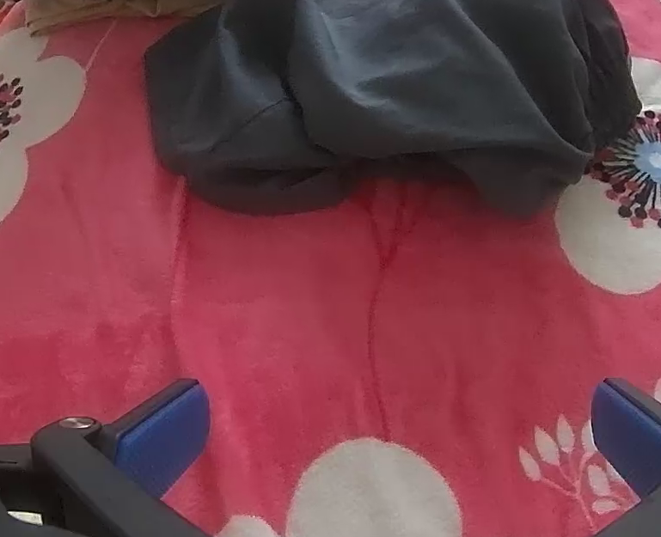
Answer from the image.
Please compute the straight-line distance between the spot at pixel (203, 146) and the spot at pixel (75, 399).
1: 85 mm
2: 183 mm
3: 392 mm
2: 183 mm
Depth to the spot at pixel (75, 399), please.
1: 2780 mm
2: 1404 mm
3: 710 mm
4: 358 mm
4: 358 mm
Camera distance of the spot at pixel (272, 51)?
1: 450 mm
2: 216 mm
1: 450 mm
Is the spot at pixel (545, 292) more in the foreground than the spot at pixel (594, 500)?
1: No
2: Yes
1: No
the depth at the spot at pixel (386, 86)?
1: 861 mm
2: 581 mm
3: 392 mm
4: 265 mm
3: 392 mm
